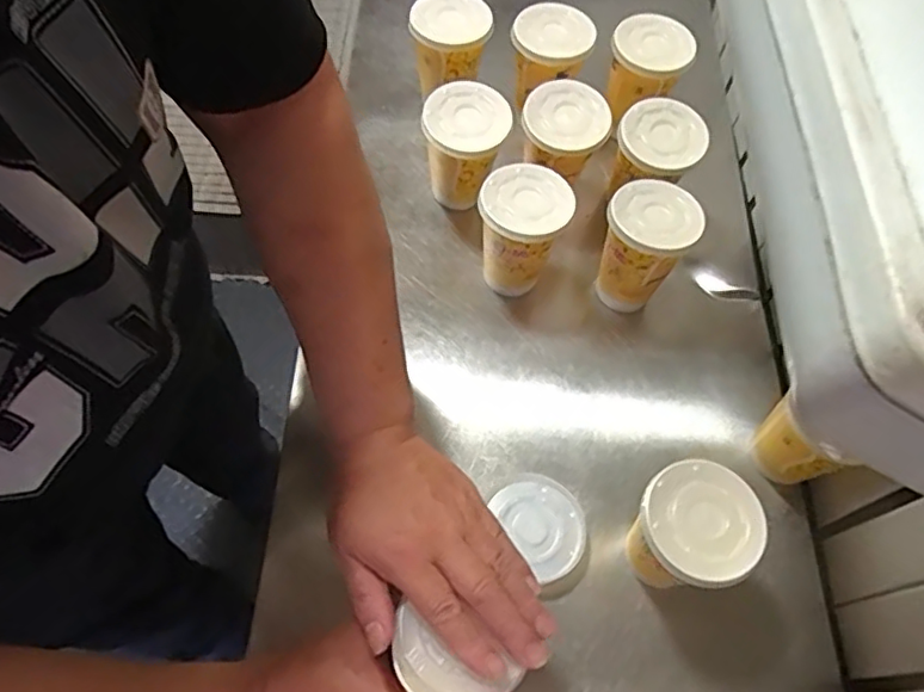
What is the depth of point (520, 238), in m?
0.574
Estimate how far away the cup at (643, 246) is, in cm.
61.6
